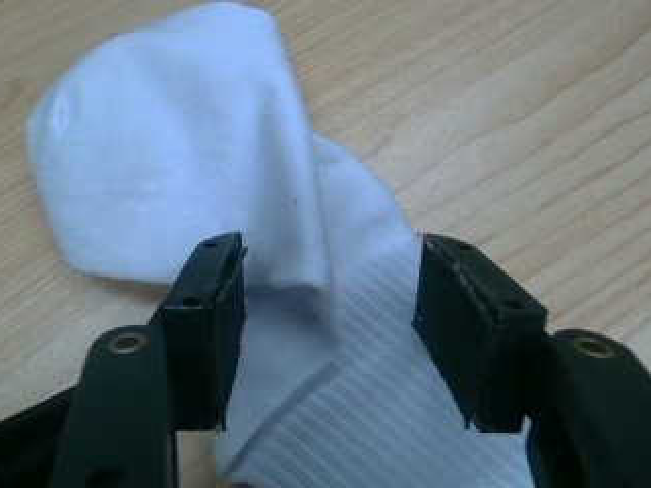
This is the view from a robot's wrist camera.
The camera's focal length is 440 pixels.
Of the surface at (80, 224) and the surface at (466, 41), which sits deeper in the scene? surface at (466, 41)
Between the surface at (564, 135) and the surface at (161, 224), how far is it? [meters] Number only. 0.124
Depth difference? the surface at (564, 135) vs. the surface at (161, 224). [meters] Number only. 0.037
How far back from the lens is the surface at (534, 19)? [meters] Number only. 0.164
